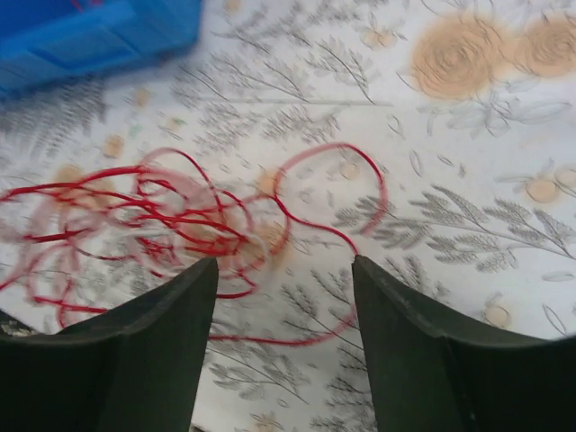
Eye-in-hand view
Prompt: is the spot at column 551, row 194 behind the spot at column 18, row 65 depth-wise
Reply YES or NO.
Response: NO

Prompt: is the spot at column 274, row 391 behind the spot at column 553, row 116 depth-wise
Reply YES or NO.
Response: YES

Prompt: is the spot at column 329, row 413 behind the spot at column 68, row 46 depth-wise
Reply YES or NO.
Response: NO

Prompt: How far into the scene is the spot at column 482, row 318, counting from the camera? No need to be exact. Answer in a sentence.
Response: The distance from the camera to the spot at column 482, row 318 comes out to 0.16 meters.

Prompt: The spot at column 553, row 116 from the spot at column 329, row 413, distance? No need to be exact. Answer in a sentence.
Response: The actual distance between the spot at column 553, row 116 and the spot at column 329, row 413 is close to 0.18 meters.

